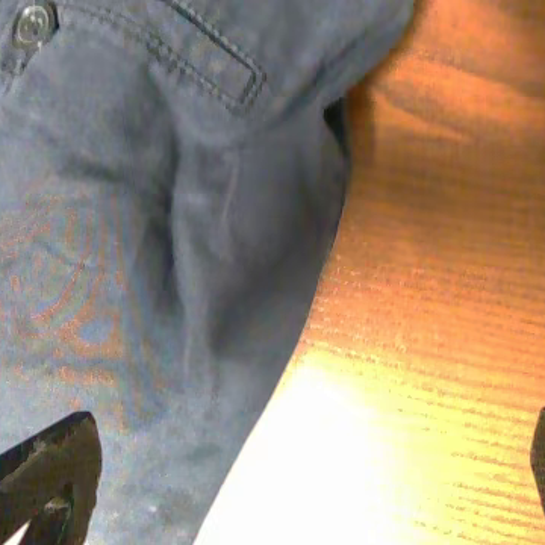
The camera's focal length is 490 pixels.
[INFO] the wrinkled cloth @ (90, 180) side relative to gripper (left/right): left
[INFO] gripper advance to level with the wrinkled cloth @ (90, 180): 11 centimetres
